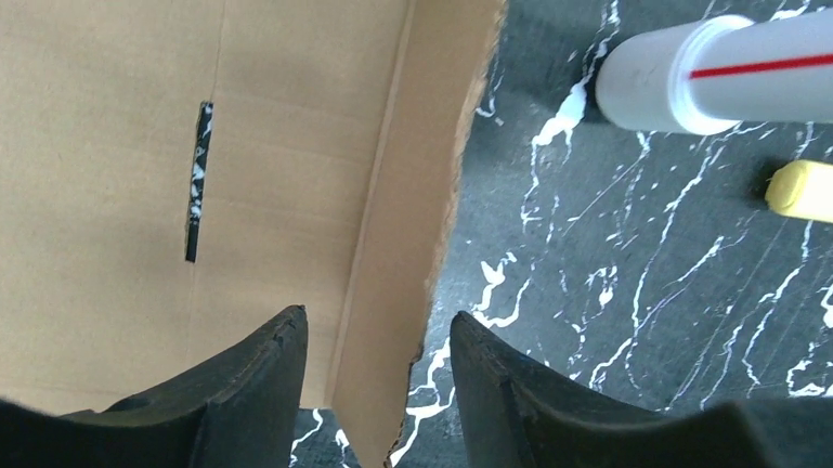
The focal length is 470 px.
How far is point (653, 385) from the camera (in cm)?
23.5
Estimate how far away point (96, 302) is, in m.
0.180
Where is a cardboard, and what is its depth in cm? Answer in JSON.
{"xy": [77, 311], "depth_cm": 18.0}
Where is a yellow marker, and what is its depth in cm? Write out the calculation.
Pixel: (808, 194)
Opposite edges: (807, 219), (815, 162)
Size in pixels = √((815 − 807)² + (219 − 162)²) = 58 px
Physical size ≈ 2.4 cm
Distance from the camera = focal length × physical size / size in pixels = 470 × 2.4 / 58 = 19.4 cm
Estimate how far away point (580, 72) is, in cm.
18.1
